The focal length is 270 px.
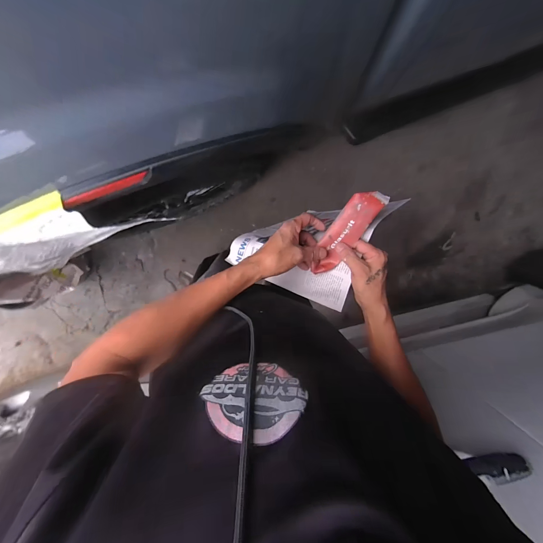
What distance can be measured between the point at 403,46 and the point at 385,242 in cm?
111.2

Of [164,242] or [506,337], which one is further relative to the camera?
[164,242]

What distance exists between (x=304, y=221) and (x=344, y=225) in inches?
2.68

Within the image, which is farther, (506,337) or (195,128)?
(506,337)

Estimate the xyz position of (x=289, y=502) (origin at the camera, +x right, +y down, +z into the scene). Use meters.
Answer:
(0.011, 0.136, 0.159)

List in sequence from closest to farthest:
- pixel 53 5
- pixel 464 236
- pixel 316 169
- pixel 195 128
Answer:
pixel 53 5
pixel 195 128
pixel 316 169
pixel 464 236

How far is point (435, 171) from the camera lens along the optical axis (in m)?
1.374

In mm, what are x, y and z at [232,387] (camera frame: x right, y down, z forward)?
(-33, 97, 225)

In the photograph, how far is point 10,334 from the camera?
1400 millimetres

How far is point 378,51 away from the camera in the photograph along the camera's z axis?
465 mm

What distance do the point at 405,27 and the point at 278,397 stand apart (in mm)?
552

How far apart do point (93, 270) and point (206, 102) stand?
110.7cm

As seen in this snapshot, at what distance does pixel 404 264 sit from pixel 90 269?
1.608 m

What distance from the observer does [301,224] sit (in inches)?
17.97

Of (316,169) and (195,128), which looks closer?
(195,128)

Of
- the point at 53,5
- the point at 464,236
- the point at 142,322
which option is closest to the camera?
the point at 142,322

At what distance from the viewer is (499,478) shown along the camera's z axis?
50.7 cm

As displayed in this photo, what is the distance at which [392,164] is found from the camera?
1.338m

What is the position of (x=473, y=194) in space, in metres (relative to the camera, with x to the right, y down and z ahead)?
(1.073, -0.407, 1.435)

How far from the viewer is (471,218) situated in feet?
4.843

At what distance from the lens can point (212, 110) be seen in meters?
0.539

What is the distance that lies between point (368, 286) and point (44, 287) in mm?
771

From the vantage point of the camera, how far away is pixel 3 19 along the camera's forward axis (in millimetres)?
371
